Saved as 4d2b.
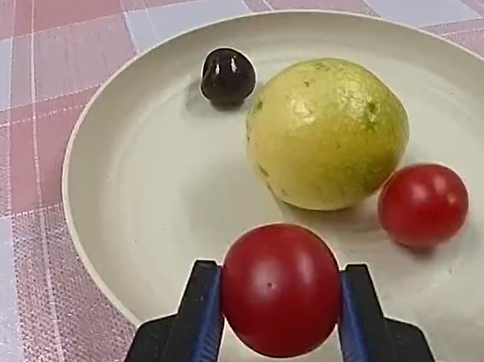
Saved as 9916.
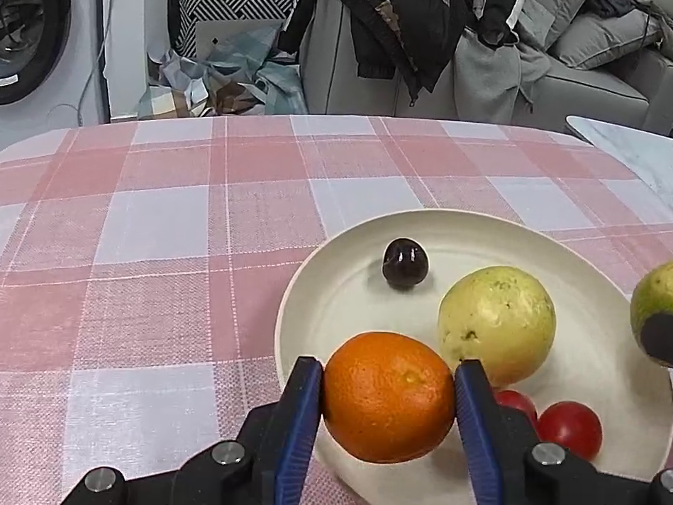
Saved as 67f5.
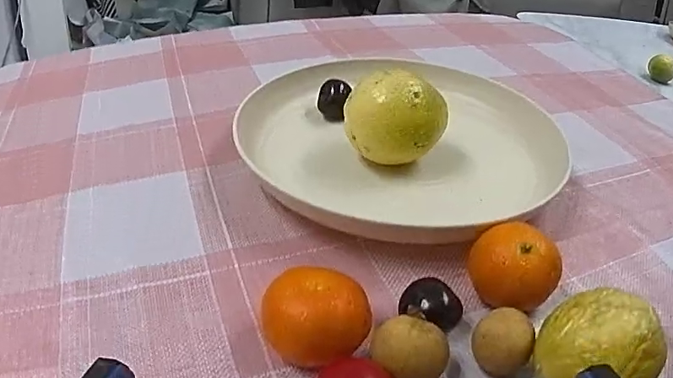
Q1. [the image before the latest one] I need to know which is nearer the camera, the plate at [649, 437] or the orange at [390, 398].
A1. The orange.

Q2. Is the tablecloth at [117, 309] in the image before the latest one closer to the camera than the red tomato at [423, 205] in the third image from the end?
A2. No.

